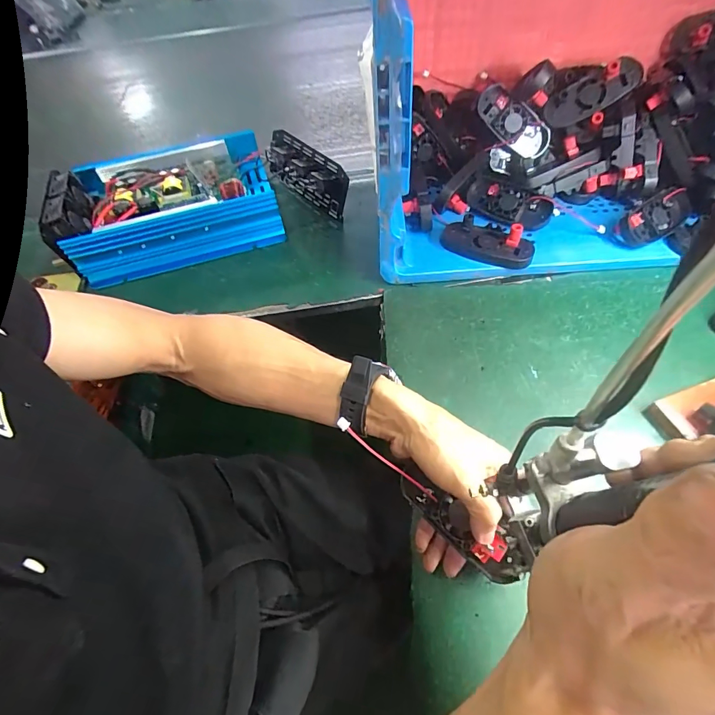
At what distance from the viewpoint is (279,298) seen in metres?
0.546

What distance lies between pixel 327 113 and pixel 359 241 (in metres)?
0.434

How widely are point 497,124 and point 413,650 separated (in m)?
0.644

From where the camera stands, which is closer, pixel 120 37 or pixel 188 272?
pixel 188 272

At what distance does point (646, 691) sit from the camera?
0.116 meters

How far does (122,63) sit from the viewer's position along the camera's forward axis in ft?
4.067

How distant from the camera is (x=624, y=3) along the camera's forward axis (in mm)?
517

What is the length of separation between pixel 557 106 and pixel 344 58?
2.173ft

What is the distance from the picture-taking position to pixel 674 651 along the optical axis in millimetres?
111

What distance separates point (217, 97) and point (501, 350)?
3.986ft

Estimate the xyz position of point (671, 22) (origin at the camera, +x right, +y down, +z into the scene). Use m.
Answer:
(0.428, -0.457, 0.551)

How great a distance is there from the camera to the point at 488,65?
0.649m

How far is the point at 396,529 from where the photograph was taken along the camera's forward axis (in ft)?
1.441

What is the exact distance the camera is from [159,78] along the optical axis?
1244mm

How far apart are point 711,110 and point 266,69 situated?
3.358 feet

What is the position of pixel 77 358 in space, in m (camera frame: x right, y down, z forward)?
(-0.243, 0.001, 0.351)

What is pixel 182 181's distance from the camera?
63.9 centimetres

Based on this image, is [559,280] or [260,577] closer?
[260,577]

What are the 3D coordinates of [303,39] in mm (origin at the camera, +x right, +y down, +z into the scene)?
(-153, -895, 1137)

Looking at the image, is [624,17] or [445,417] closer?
[445,417]

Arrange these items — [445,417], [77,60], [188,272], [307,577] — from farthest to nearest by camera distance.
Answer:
[77,60] → [188,272] → [307,577] → [445,417]

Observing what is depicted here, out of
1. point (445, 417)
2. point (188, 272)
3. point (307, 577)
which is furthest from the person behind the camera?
point (188, 272)

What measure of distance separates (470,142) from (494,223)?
0.169m
